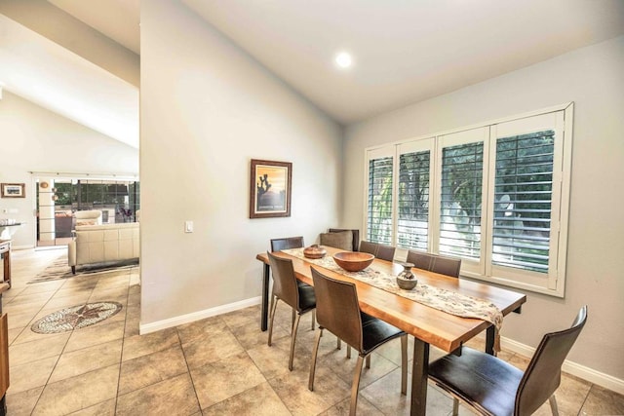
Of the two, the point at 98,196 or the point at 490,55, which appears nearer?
the point at 490,55

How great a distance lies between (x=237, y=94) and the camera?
125 inches

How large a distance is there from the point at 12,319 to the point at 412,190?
4.86 m

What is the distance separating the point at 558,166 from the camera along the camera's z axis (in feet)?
6.98

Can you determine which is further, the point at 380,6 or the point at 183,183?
the point at 183,183

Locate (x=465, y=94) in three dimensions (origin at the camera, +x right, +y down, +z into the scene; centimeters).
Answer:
(161, -118, 271)

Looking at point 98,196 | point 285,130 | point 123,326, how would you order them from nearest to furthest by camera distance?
point 123,326 → point 285,130 → point 98,196

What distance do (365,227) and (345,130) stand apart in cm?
162

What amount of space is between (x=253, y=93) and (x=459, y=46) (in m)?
2.28

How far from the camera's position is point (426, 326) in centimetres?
126

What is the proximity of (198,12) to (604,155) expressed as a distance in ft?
13.0

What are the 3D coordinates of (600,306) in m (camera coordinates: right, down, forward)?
(2.20, 0.75, 1.97)

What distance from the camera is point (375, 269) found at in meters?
2.28

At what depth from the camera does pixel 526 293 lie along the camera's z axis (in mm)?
2330

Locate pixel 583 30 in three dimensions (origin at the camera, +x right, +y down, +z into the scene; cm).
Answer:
(198, -129, 188)

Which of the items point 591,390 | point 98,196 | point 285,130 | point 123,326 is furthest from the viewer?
point 98,196

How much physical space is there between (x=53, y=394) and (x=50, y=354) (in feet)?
2.16

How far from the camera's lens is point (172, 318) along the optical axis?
281 cm

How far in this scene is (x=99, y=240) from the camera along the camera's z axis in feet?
15.2

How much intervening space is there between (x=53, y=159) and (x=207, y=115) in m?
6.71

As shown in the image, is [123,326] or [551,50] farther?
[123,326]

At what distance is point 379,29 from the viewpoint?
92.4 inches

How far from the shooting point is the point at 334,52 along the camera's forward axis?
9.05ft
